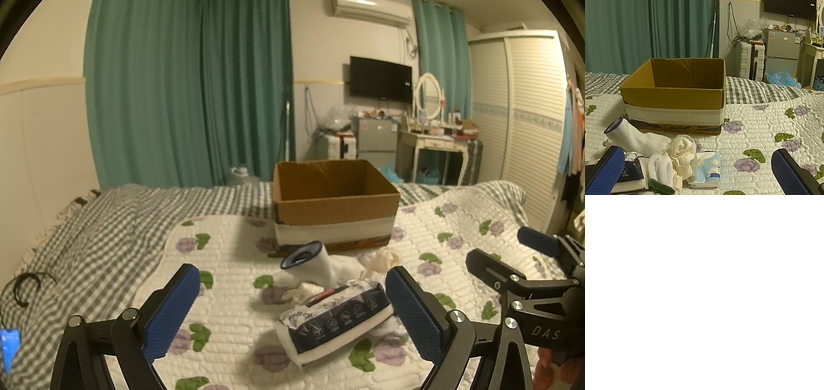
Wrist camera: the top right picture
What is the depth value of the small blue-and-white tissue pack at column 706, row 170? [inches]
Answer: About 11.1 in
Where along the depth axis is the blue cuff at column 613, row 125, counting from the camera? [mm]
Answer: About 269 mm
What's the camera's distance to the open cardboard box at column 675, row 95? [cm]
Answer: About 33.5 cm
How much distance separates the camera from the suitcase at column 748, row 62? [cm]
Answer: About 180.3 cm
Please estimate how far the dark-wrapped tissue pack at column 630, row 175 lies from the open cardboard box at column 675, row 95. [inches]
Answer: About 7.0 in
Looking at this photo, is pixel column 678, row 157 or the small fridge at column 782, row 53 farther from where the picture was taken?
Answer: The small fridge at column 782, row 53
